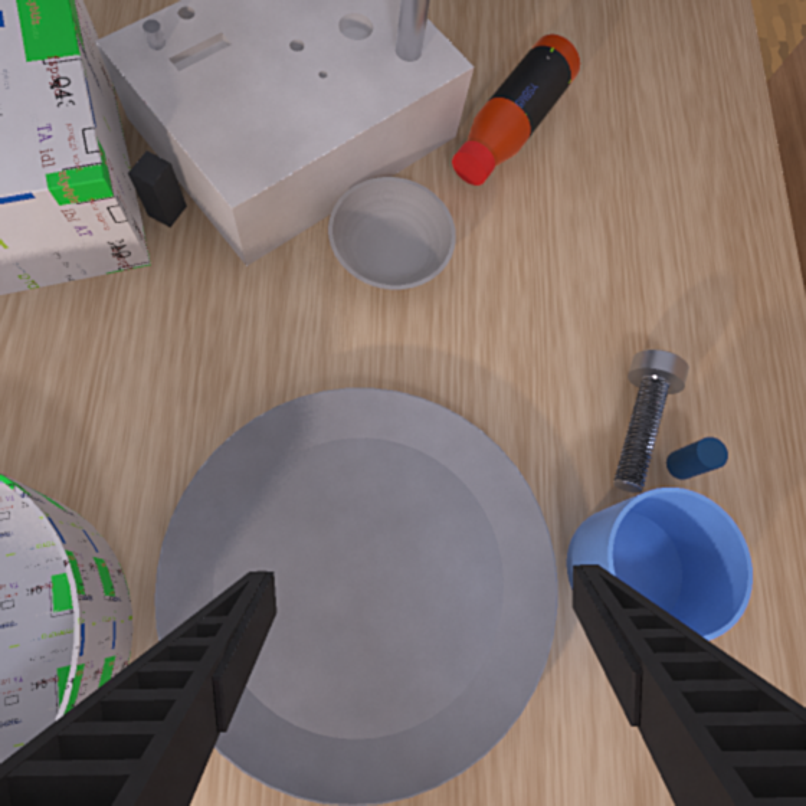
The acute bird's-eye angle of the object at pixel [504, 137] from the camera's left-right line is 56°.
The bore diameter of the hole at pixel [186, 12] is 1.1 cm.
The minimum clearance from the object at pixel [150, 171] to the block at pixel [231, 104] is 0.7 cm.
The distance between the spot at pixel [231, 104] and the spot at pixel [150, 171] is 6.9 cm.
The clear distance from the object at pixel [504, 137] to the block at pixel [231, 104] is 1.0 cm.
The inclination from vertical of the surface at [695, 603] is 2°.
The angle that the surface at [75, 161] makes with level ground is 0°.
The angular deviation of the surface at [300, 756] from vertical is 65°.
